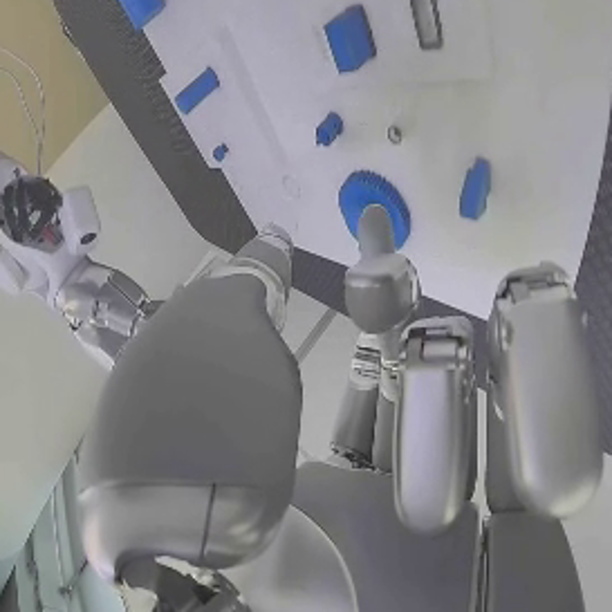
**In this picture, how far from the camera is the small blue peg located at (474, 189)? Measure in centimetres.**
13.5 cm

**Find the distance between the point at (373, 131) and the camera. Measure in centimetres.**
17.8 cm

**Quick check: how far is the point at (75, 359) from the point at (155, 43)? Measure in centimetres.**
160.3 cm

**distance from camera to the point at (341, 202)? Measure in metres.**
0.235 m

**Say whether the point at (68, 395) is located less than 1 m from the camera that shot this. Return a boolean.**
false

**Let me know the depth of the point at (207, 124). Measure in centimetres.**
28.7 cm

